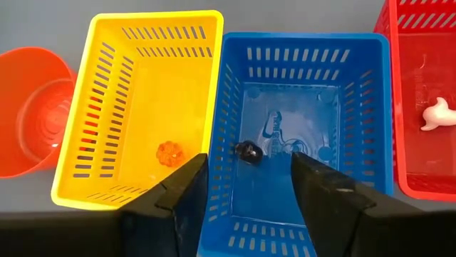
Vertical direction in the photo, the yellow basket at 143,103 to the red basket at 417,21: up.
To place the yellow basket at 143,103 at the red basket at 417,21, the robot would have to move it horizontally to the right in the image.
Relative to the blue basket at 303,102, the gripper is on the left.
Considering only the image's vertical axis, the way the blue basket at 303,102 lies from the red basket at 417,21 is down.
